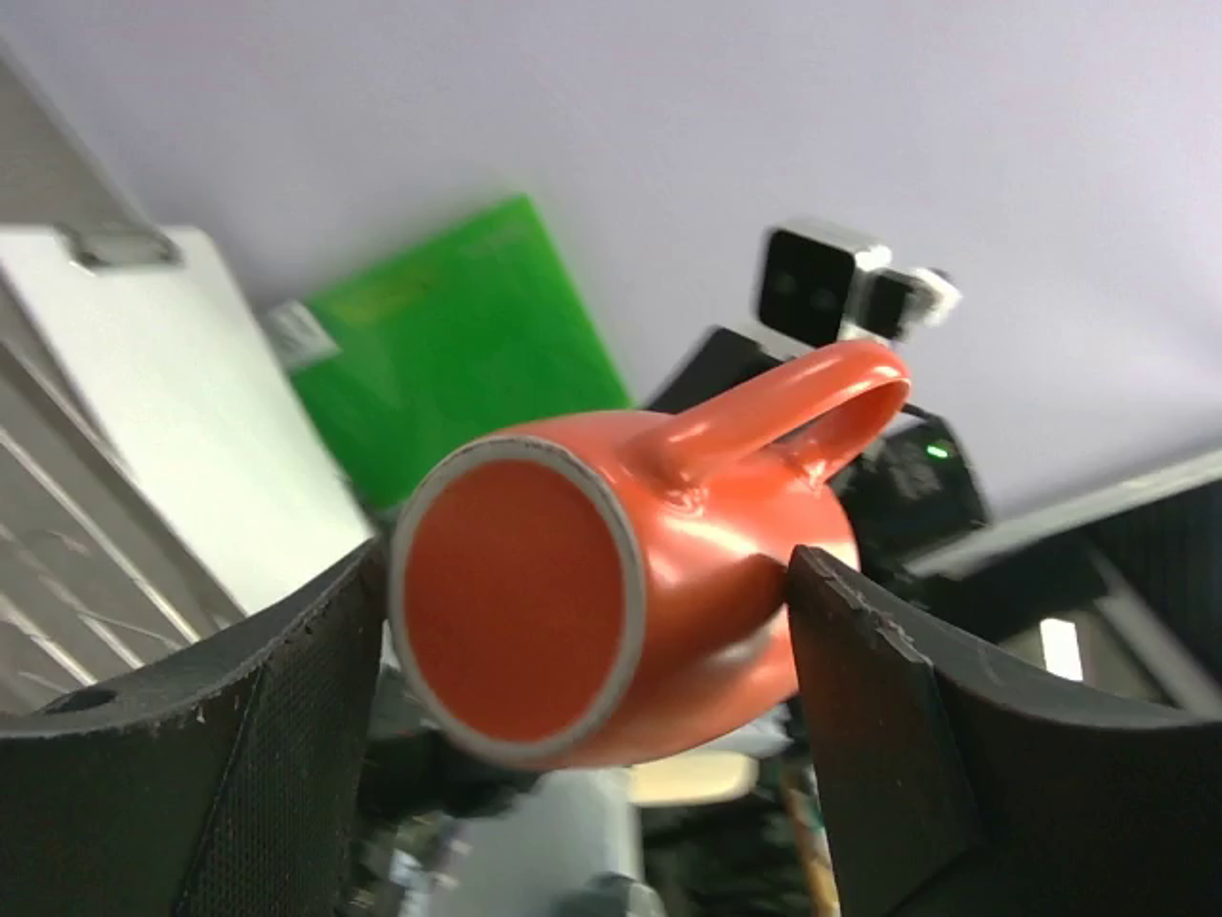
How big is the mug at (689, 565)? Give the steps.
Physical size: about 9.8 cm
Edge pixels: (396, 642), (849, 524)
Size in pixels = sqrt((849 - 396)^2 + (642 - 524)^2) = 468 px
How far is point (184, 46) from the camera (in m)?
0.566
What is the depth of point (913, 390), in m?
0.741
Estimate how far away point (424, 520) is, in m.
0.129
